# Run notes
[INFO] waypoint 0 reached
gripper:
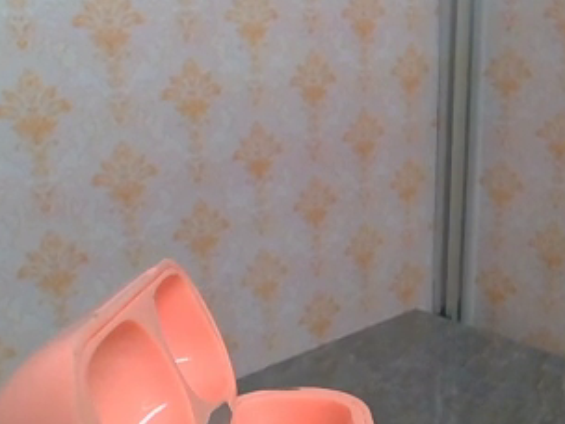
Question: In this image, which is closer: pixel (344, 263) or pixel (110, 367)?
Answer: pixel (110, 367)

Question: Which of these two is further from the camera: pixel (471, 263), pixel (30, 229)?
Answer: pixel (471, 263)

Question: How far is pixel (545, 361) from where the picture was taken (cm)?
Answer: 73.7 cm

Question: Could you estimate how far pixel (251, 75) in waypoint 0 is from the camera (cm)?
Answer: 68.9 cm

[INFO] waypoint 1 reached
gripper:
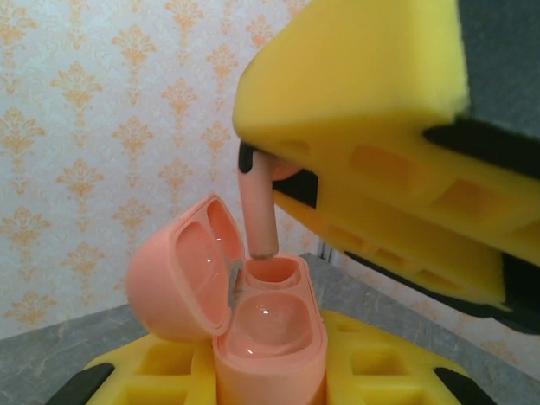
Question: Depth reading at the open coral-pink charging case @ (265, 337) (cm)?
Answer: 6.3 cm

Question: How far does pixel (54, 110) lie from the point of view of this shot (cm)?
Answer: 42.8 cm

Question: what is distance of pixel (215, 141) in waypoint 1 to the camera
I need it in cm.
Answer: 59.5 cm

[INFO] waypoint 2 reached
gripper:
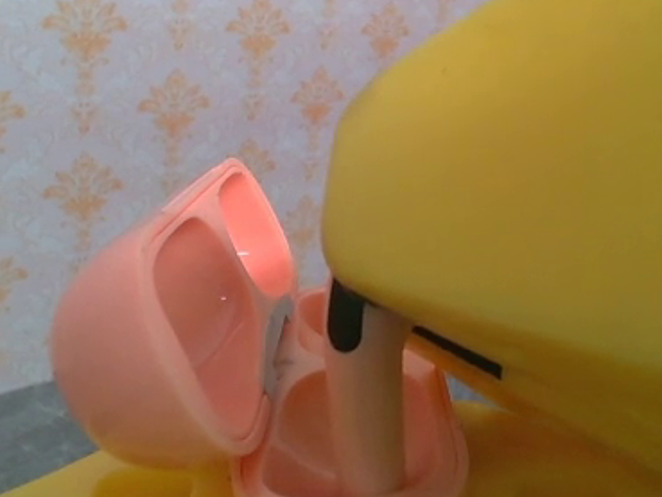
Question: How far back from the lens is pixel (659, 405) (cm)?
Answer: 3.7 cm

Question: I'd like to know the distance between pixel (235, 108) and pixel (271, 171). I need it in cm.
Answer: 7.4 cm

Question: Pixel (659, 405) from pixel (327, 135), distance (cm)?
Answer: 63.7 cm

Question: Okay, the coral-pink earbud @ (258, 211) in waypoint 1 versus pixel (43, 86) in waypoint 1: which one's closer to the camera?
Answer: the coral-pink earbud @ (258, 211) in waypoint 1

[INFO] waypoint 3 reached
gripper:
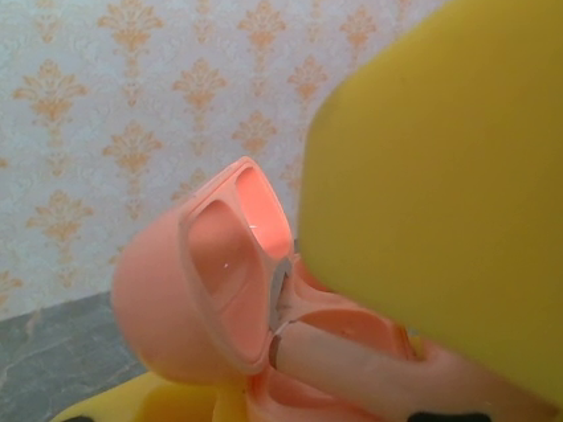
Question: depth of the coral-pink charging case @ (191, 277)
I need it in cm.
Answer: 5.4 cm

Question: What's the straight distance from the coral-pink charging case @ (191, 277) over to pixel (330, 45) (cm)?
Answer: 61.1 cm

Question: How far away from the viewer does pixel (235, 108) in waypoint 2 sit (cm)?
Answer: 59.1 cm

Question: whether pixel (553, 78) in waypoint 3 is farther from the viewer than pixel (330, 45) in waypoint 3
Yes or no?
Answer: no

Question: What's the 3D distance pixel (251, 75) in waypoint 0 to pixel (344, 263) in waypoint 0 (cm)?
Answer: 23.7 cm

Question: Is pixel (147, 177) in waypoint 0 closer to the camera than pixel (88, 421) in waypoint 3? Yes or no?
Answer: no

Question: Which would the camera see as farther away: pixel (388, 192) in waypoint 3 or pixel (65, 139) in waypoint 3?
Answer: pixel (65, 139) in waypoint 3

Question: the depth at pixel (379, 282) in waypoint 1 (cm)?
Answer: 78.8 cm

